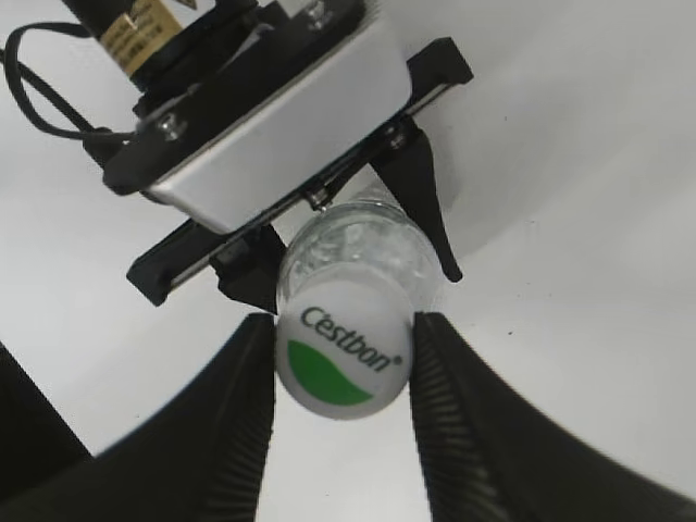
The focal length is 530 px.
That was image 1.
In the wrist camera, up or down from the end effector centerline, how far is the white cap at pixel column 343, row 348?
up 9mm
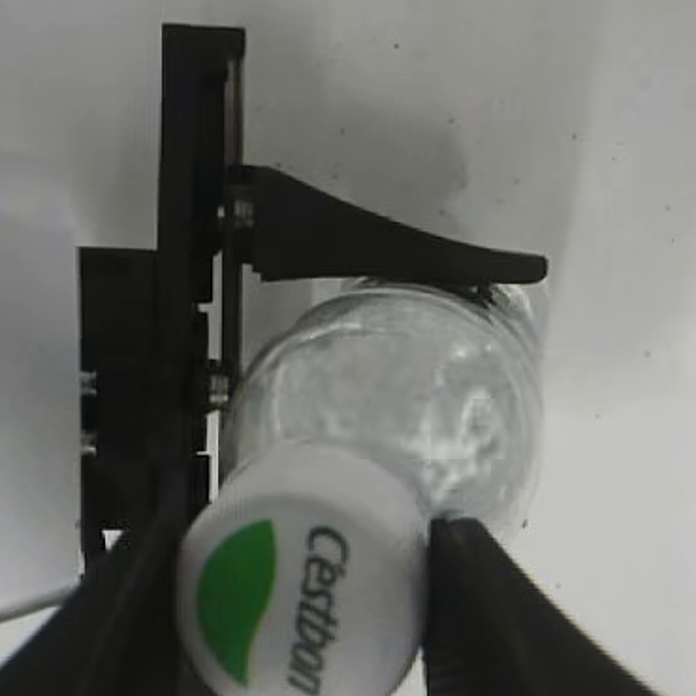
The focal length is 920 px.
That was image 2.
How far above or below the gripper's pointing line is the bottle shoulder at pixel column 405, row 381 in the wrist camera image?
up 6mm
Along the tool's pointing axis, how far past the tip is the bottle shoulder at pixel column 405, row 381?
54mm
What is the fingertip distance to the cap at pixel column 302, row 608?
13mm
